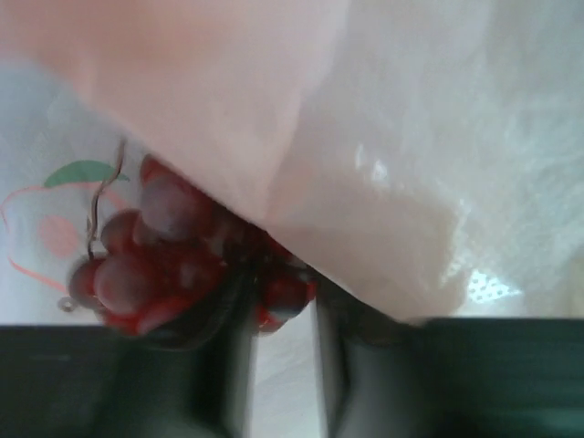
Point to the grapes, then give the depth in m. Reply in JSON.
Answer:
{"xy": [156, 265], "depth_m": 0.117}

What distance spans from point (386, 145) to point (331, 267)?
0.205 feet

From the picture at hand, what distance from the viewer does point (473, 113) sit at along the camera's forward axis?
0.145 m

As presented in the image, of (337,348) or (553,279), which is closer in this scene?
(337,348)

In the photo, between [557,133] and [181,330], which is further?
[557,133]

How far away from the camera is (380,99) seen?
145 mm

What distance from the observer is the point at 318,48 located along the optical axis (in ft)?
0.446

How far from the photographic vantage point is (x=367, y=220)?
6.65 inches

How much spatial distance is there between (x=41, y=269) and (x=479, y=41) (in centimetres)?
20.8

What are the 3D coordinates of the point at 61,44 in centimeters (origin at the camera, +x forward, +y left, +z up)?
(12.3, 8.0, 6.1)

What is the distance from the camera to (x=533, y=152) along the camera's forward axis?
0.498 ft

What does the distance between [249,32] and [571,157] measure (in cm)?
14.4

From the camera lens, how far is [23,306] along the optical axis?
0.172m

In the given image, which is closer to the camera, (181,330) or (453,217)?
(181,330)

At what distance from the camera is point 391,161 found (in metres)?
0.158

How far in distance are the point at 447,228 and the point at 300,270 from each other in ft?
0.269

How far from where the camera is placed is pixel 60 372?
0.031 meters

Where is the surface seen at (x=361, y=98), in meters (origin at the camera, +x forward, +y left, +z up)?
(0.145, -0.028, 0.050)
